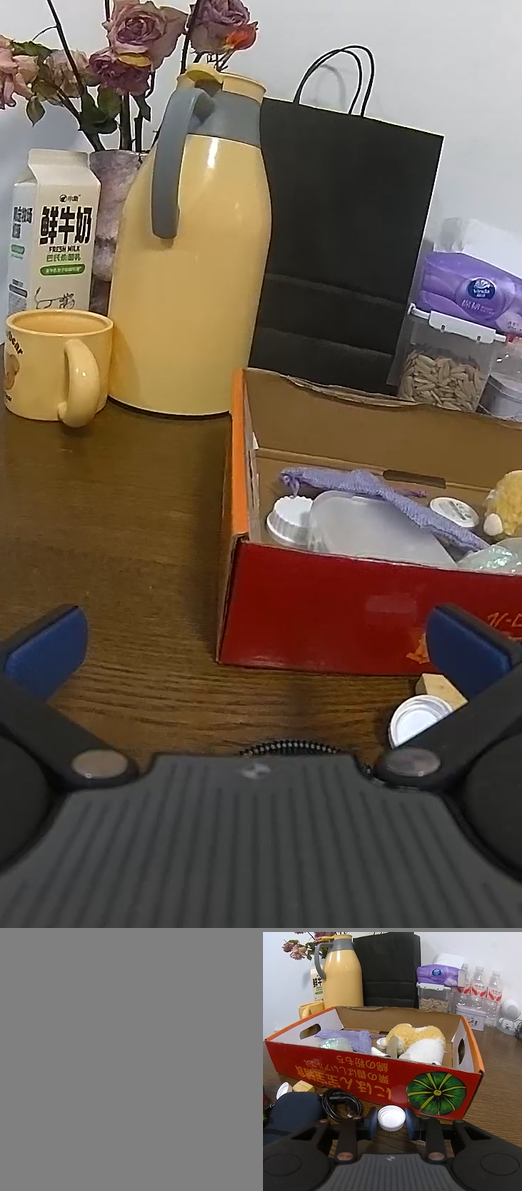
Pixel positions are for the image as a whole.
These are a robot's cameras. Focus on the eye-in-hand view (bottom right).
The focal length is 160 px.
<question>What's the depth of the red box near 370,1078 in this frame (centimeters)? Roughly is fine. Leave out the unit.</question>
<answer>16</answer>
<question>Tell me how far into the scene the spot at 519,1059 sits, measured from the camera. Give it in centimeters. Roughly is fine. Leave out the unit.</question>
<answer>30</answer>
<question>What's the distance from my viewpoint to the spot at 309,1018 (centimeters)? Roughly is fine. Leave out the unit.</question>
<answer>31</answer>
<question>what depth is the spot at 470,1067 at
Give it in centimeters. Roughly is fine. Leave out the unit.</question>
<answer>15</answer>
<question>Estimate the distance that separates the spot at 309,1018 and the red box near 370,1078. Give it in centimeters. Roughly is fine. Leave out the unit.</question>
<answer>25</answer>
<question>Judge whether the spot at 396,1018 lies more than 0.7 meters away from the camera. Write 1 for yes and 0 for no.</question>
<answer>0</answer>
